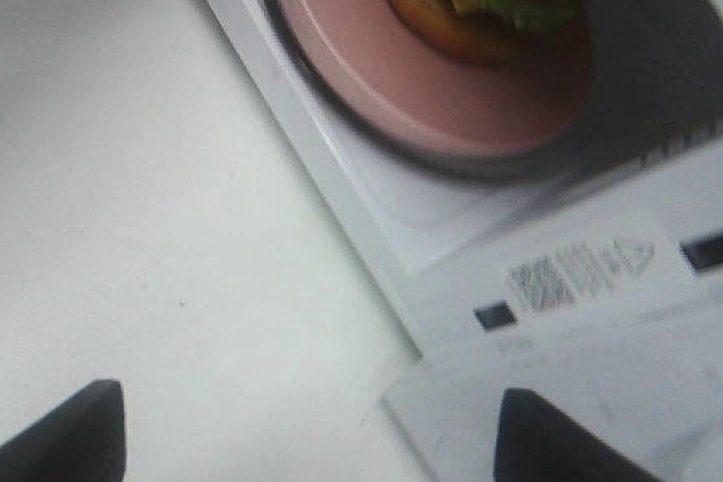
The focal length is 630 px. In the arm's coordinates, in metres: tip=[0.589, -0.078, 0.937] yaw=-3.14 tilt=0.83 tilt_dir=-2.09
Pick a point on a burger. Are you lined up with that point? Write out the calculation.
Burger: pixel (477, 23)
Where the gripper would land, going straight down: (106, 460)
Offset right in the picture ≈ 0.145 m
Offset up in the picture ≈ 0.218 m
Picture right, in the arm's axes = (cos(yaw), sin(yaw)) = (cos(-3.14), sin(-3.14)) = (-1.000, -0.002)
Picture up, in the arm's axes = (-sin(yaw), cos(yaw)) = (0.002, -1.000)
Move = offset right × picture right + offset up × picture up = 0.145 × (-1.000, -0.002) + 0.218 × (0.002, -1.000) = (-0.145, -0.218) m
Target = tip + move = (0.589, -0.078) + (-0.145, -0.218) = (0.444, -0.296) m
Distance to move = √((-0.145)² + (-0.218)²) = 0.262 m
Lined up (within 0.02 m)? 0.262 ≥ 0.02, so no
